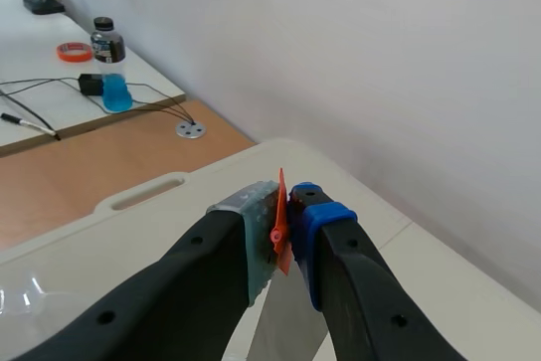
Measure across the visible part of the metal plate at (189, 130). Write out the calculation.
True size ≈ 7.1 cm
Opposite edges: (176, 130), (205, 130)
Size in pixels = 205 - 176 = 29 px
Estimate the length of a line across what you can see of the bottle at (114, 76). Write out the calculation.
True size ≈ 22.2 cm
Opposite edges: (102, 17), (121, 111)
Size in pixels = √((121 - 102)² + (111 - 17)²) = 96 px
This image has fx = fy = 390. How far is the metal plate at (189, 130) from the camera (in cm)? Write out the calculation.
Depth = focal length · true size / size in pixels = 390 · 7.1 / 29 = 95.5 cm
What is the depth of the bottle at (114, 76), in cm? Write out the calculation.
Depth = focal length · true size / size in pixels = 390 · 22.2 / 96 = 90.2 cm
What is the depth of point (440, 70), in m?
0.610
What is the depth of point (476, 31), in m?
0.549
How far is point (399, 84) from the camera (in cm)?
66.7
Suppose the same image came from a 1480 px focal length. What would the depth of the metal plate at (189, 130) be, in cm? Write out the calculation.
Depth = focal length · true size / size in pixels = 1480 · 7.1 / 29 = 362.3 cm
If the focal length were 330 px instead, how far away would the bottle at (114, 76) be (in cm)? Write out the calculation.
Depth = focal length · true size / size in pixels = 330 · 22.2 / 96 = 76.3 cm
